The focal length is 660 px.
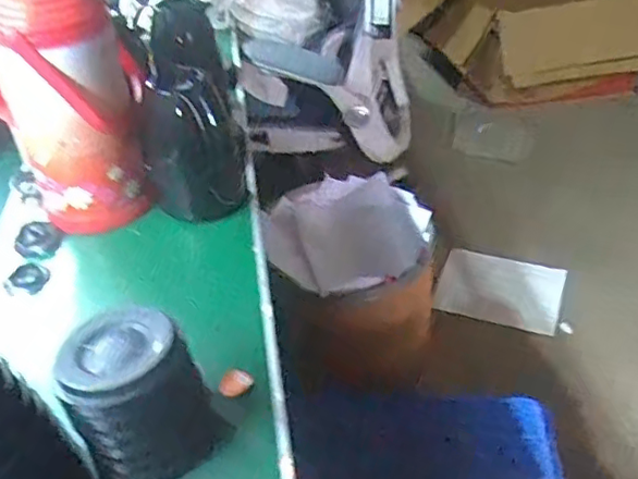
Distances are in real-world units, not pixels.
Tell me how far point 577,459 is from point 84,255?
1.13 m

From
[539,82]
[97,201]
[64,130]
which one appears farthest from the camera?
[539,82]

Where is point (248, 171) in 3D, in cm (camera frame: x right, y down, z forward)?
(-10.8, -10.5, 101.6)

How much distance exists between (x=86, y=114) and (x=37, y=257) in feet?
0.78

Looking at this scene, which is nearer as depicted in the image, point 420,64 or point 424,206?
point 424,206

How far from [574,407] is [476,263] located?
1.905 feet

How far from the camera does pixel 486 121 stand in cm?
229.2

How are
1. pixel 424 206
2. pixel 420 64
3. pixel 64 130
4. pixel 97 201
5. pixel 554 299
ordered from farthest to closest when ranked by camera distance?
pixel 420 64
pixel 554 299
pixel 424 206
pixel 97 201
pixel 64 130

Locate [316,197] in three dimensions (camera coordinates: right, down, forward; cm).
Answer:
(-0.7, -10.1, 159.5)

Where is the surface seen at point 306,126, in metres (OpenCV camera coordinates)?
(-0.031, -0.278, 1.624)

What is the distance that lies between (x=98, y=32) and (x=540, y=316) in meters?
1.53

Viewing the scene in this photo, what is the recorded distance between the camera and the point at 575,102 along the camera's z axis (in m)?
2.63

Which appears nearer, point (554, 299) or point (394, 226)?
point (394, 226)

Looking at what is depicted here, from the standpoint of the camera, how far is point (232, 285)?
912mm

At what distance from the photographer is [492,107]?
233.3 centimetres

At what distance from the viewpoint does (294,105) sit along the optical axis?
5.127ft

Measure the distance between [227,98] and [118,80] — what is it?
0.36 metres

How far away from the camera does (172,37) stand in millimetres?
1136

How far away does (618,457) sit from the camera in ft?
4.69

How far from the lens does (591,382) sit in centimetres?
155.5

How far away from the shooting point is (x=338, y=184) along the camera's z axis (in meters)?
1.54

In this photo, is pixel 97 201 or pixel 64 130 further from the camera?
pixel 97 201

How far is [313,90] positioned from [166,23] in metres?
0.43
